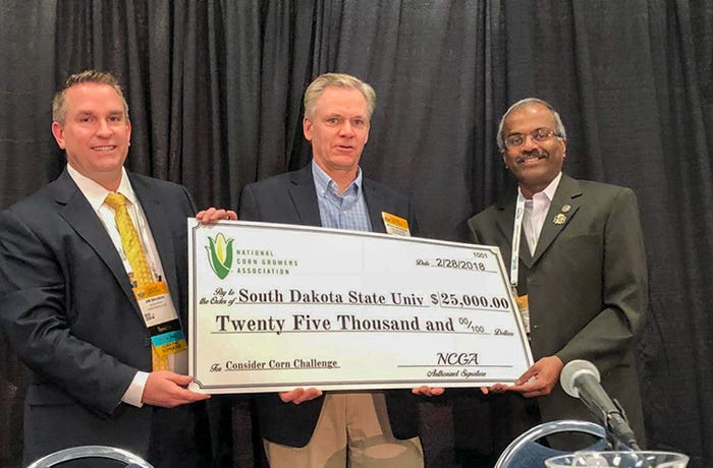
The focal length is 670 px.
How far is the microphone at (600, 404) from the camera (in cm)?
131.2
